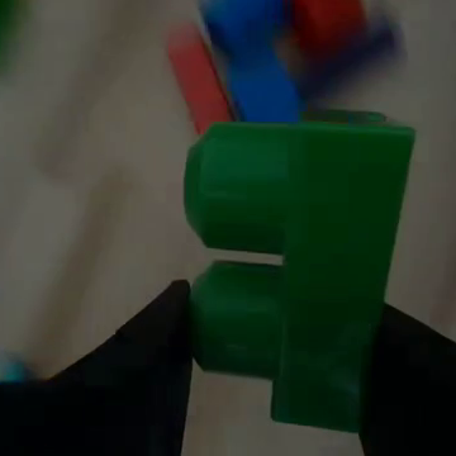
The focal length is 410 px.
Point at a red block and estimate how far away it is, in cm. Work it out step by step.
Pixel: (189, 52)
Edge pixels: (178, 85), (215, 71)
Apparent size = √((215 - 178)² + (85 - 71)²) = 40 px
Actual size ≈ 2.5 cm
Distance from the camera = focal length × actual size / apparent size = 410 × 2.5 / 40 = 25.6 cm
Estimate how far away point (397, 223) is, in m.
0.07
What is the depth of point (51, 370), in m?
0.25
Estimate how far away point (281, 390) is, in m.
0.09
